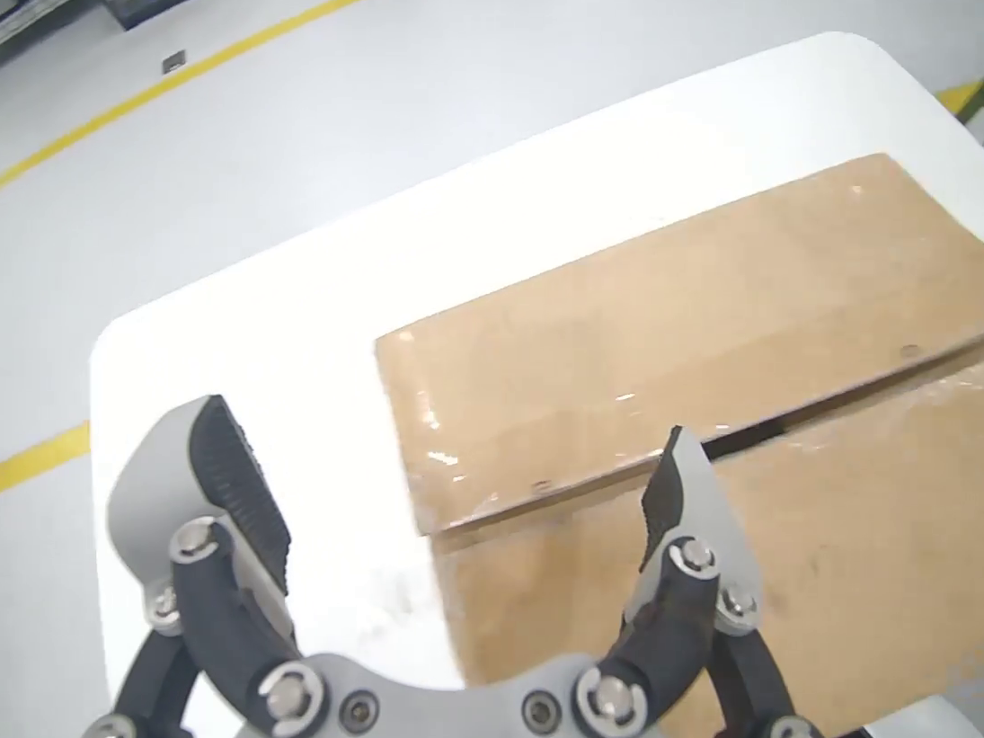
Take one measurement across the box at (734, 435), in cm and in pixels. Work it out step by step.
Actual size ≈ 23.4 cm
Edge pixels: (662, 230), (840, 732)
Size in the image = √((840 − 662)² + (732 − 230)²) = 533 px
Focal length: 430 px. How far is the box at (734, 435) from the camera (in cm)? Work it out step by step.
Depth = focal length × actual size ÷ size in the image = 430 × 23.4 ÷ 533 = 18.9 cm
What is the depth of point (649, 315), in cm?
21.4
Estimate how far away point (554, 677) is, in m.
0.06
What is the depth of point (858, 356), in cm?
19.5
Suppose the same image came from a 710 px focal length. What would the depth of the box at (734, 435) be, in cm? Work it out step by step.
Depth = focal length × actual size ÷ size in the image = 710 × 23.4 ÷ 533 = 31.2 cm
